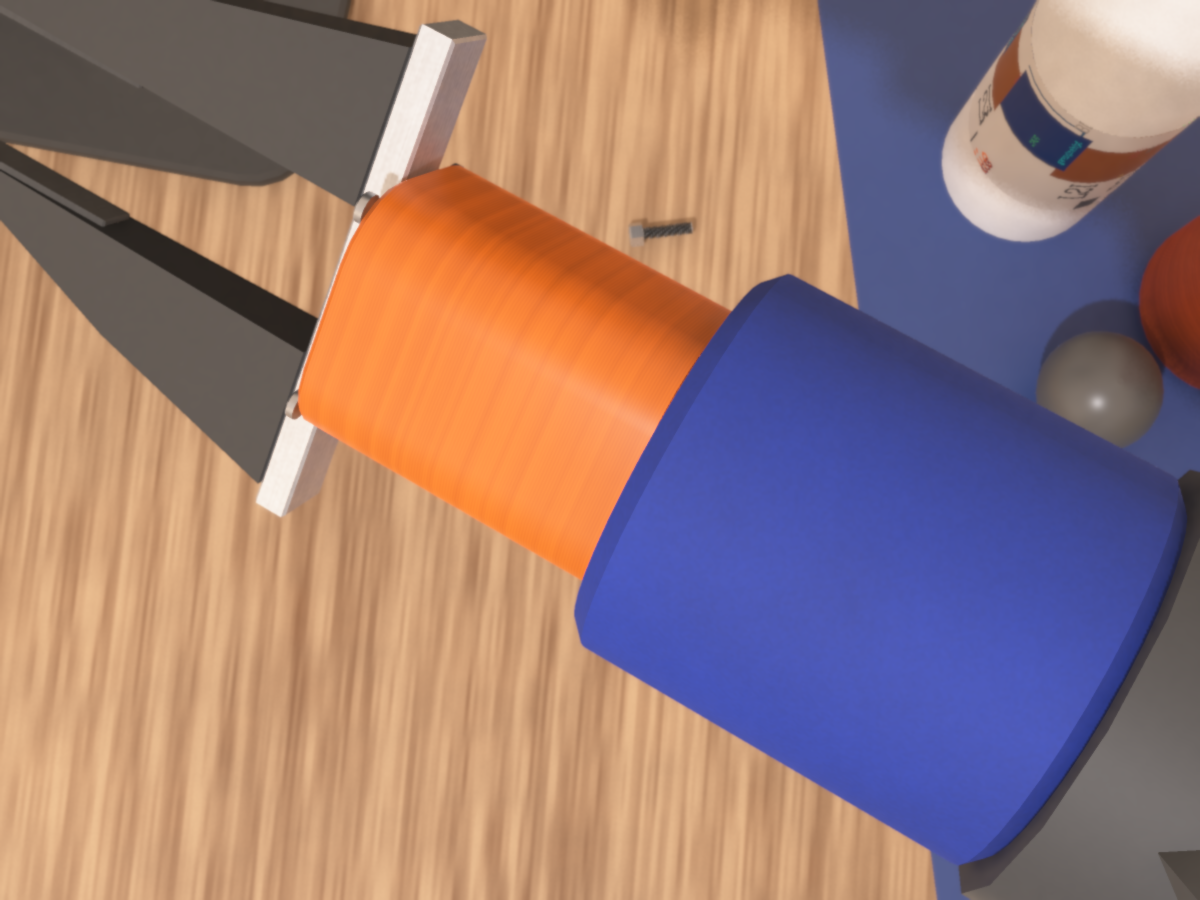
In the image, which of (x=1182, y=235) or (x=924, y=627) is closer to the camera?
(x=924, y=627)

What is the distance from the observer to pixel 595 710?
1.756 ft

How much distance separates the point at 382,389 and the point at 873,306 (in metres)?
0.36

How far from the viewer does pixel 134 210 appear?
1.831 ft

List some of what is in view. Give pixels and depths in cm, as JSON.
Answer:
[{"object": "ball", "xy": [1103, 386], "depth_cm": 50.9}]

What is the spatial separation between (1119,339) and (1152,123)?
104 millimetres

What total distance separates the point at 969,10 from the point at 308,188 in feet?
0.85

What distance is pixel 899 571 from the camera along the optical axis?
191 mm

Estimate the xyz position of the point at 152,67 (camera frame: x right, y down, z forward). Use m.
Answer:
(-0.069, -0.059, 0.233)

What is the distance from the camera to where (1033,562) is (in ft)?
0.62

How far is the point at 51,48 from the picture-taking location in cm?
55.6

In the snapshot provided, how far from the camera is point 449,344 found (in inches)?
8.42

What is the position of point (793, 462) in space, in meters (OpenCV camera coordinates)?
(0.025, 0.002, 0.194)

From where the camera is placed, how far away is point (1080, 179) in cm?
48.5

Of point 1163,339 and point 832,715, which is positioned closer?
point 832,715

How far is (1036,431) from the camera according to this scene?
203mm

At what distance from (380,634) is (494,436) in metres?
0.34

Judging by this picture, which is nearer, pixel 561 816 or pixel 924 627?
pixel 924 627
